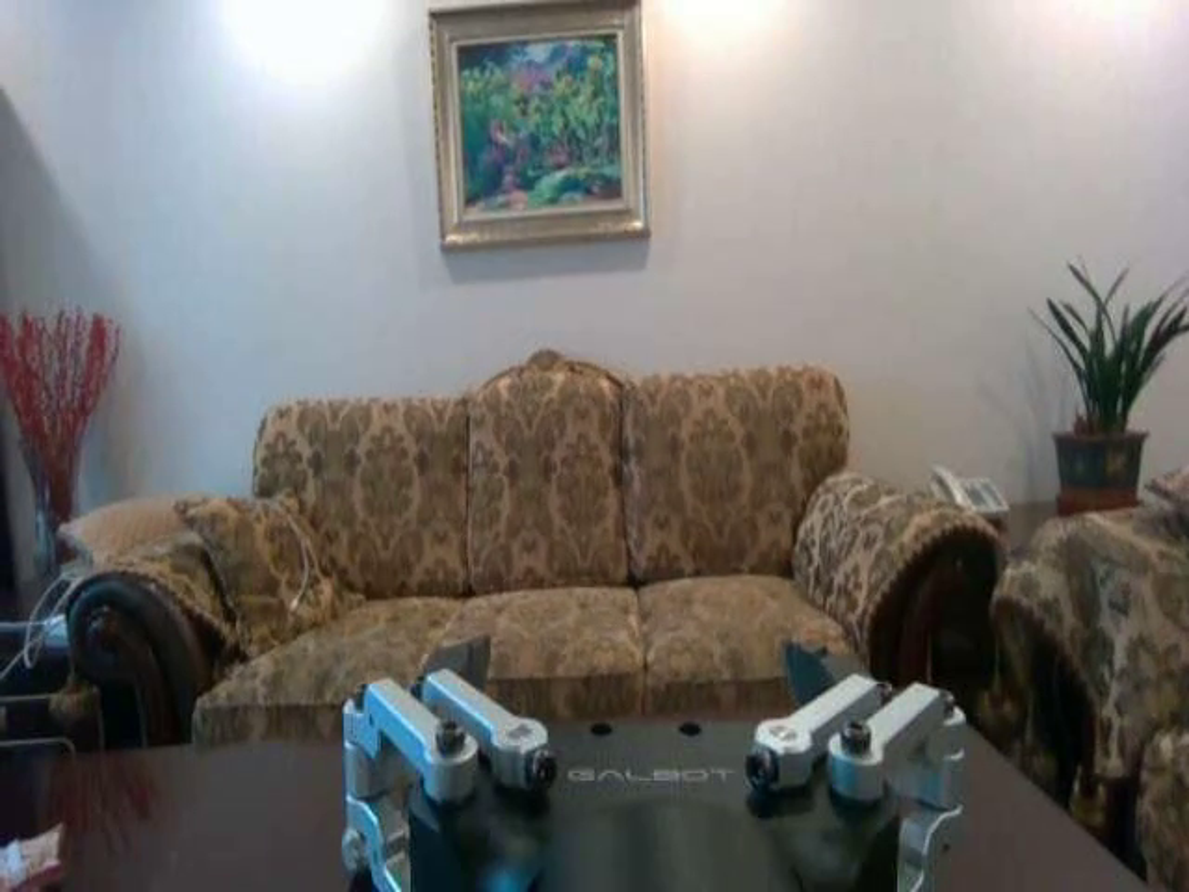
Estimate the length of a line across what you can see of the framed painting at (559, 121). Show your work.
Actual span ≈ 76.6 cm
Edge pixels: (437, 127), (643, 117)
Apparent span = √((643 − 437)² + (127 − 117)²) = 206 px
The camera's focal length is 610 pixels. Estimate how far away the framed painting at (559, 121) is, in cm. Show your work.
Distance from the camera = focal length × actual span ÷ apparent span = 610 × 76.6 ÷ 206 = 226.8 cm
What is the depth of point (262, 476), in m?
2.03
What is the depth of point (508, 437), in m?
2.05
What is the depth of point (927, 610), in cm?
136.7
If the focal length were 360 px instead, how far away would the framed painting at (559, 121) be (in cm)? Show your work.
Distance from the camera = focal length × actual span ÷ apparent span = 360 × 76.6 ÷ 206 = 133.9 cm
